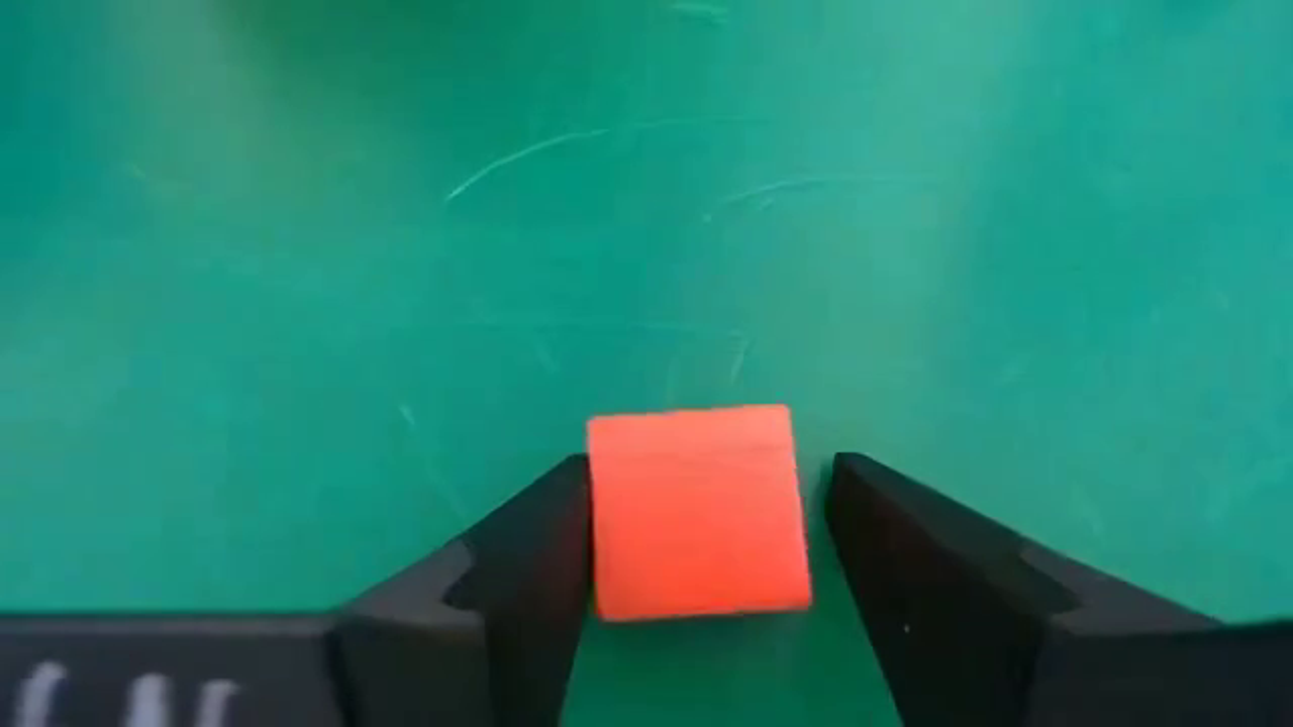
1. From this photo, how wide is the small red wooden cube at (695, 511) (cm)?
2.9 centimetres
